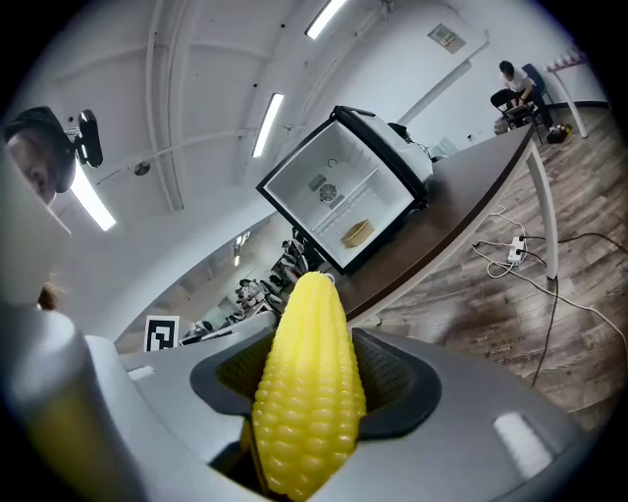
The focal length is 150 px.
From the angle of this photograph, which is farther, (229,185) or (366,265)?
(229,185)

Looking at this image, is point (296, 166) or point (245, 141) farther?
point (245, 141)

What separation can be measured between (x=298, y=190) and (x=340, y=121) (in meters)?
0.374

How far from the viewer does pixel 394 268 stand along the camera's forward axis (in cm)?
37.3

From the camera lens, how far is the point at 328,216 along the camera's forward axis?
611 millimetres

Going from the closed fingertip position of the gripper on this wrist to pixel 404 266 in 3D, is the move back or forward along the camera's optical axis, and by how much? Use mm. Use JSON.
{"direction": "forward", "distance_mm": 235}

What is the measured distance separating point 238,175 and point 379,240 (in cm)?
398.6

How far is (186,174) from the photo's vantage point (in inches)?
83.64

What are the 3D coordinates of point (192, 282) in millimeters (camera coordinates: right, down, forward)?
(-3831, 981, 3854)

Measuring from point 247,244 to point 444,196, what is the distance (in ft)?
15.108

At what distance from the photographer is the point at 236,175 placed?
127.16 inches

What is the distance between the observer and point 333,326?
0.088 m

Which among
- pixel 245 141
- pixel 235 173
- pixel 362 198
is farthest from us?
pixel 235 173

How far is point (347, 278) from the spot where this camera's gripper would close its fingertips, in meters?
0.486

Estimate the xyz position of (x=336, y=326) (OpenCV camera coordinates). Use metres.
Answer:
(0.014, 0.048, 0.090)

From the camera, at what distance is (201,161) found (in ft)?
7.205

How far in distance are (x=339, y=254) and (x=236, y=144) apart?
3.427m

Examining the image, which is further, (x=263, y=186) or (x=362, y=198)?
(x=362, y=198)

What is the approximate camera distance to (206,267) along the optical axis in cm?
404.2

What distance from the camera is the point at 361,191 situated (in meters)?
0.710

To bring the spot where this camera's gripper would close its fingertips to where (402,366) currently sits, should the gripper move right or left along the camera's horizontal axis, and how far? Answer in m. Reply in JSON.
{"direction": "right", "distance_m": 0.042}

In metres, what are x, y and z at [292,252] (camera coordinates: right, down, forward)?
(-0.587, 0.019, 4.007)

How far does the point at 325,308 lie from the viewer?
0.098 metres

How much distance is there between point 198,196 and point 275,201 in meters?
3.501

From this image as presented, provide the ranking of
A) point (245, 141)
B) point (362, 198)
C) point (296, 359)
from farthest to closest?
1. point (245, 141)
2. point (362, 198)
3. point (296, 359)

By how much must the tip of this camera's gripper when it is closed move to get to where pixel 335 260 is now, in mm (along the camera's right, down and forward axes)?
(85, -21, 444)

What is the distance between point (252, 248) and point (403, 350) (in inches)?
183.44
